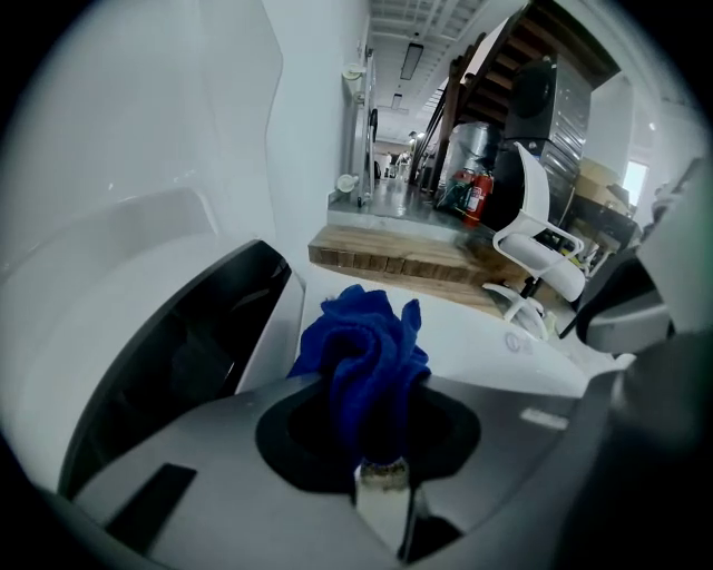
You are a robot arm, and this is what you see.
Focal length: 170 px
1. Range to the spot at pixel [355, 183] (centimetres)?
110.0
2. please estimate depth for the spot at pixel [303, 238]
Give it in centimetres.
75.4
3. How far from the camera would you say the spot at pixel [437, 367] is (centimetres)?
14.3
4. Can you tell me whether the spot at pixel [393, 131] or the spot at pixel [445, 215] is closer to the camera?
spot at pixel [445, 215]
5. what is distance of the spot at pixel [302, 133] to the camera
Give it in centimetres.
49.6
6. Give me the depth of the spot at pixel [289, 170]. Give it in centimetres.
49.0
